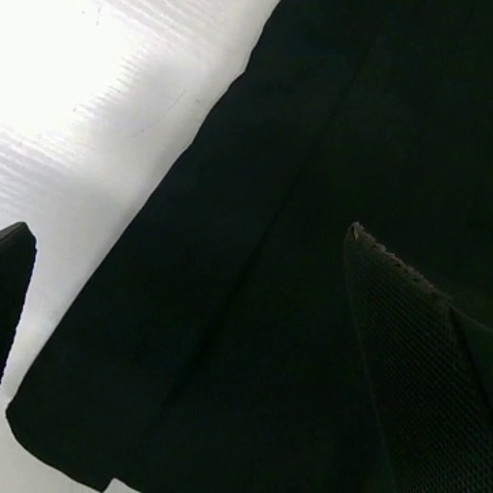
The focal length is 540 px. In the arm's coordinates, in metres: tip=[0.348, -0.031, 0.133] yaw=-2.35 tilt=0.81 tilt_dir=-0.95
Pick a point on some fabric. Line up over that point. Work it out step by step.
Fabric: pixel (444, 67)
Spot straight below the gripper: (153, 184)
Gap right in the picture ≈ 0.152 m
Gap up in the picture ≈ 0.060 m
Picture right, in the arm's axes = (cos(yaw), sin(yaw)) = (cos(-2.35), sin(-2.35)) = (-0.703, -0.711)
Picture up, in the arm's axes = (-sin(yaw), cos(yaw)) = (0.711, -0.703)
Move = gap right · picture right + gap up · picture up = 0.152 · (-0.703, -0.711) + 0.060 · (0.711, -0.703) = (-0.064, -0.150) m
New position = tip + move = (0.348, -0.031) + (-0.064, -0.150) = (0.284, -0.181) m
Distance to move = √((-0.064)² + (-0.150)²) = 0.163 m
Lined up to begin with (within 0.02 m)? 0.163 ≥ 0.02, so no
